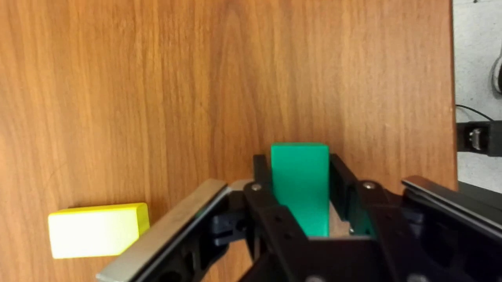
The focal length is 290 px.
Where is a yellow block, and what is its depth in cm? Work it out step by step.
Location: (93, 231)
Opposite edges: (97, 206), (101, 255)
Apparent span = √((101 − 97)² + (255 − 206)²) = 49 px
Real span ≈ 3.0 cm
Depth = focal length × real span ÷ apparent span = 290 × 3.0 ÷ 49 = 17.8 cm
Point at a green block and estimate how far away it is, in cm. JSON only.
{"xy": [300, 159], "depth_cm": 14.9}
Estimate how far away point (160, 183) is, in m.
0.186
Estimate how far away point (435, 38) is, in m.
0.172
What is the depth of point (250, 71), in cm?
17.9
